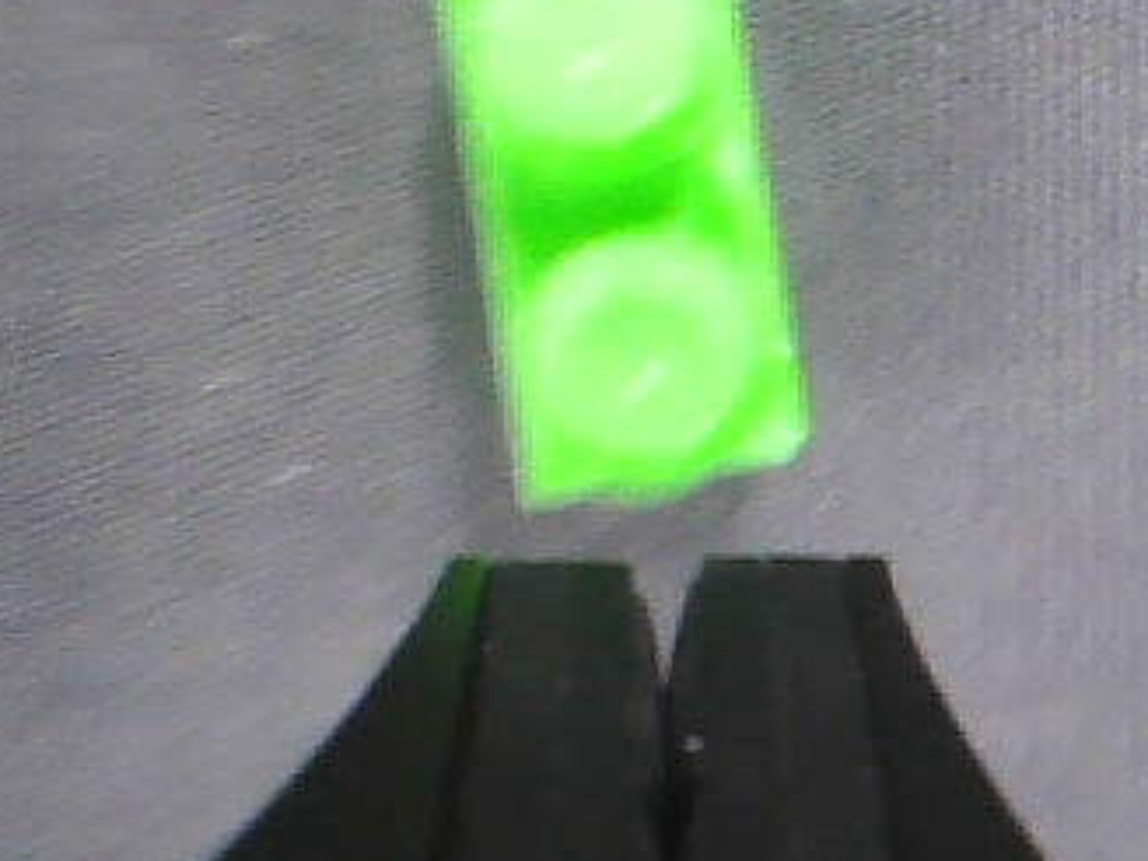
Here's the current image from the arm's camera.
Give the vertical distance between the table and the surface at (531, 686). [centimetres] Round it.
13 cm

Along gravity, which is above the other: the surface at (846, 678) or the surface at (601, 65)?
The surface at (846, 678)

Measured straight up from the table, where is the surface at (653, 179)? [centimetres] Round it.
4 cm

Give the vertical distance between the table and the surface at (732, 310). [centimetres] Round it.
5 cm

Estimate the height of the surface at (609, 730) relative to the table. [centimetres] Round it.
14 cm

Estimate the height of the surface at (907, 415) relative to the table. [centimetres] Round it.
0 cm

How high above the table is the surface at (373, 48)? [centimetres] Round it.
0 cm

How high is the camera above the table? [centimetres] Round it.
23 cm

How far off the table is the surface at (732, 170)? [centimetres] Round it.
4 cm

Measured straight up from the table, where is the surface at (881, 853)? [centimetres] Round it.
15 cm

